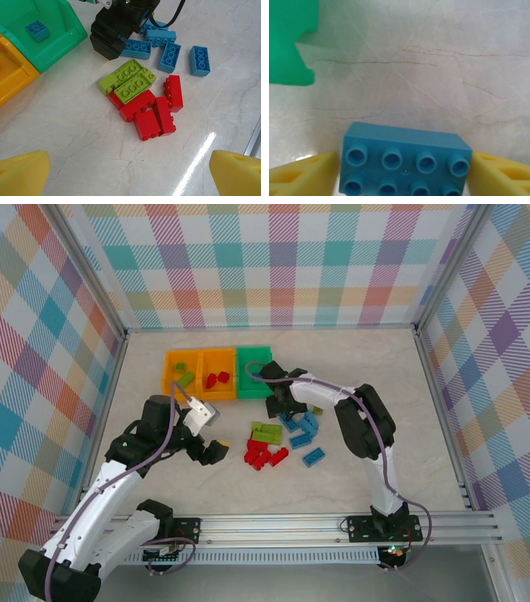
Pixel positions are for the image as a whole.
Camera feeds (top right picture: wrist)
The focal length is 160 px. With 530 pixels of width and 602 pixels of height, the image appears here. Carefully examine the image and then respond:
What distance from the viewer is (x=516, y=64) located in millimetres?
91

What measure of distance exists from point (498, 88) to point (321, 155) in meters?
0.10

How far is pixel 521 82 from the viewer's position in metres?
0.09

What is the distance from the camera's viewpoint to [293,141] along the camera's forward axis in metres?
0.09

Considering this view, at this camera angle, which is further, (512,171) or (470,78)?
(470,78)

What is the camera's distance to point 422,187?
0.241 feet

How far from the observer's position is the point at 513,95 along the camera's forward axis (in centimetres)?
9.5

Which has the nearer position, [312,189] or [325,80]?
[312,189]

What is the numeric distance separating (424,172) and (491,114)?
5.6 centimetres

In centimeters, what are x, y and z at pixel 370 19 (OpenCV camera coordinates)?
(-1.4, -4.1, 8.3)

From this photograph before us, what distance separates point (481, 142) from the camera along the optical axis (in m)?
0.10

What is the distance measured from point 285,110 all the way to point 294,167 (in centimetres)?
3.5

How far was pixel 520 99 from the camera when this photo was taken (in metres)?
0.10

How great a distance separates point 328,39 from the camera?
3.31 inches

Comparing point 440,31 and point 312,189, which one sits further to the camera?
point 440,31

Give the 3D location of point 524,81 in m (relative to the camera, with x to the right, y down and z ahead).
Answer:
(0.075, -0.010, 0.093)

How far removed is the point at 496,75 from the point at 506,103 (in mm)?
18
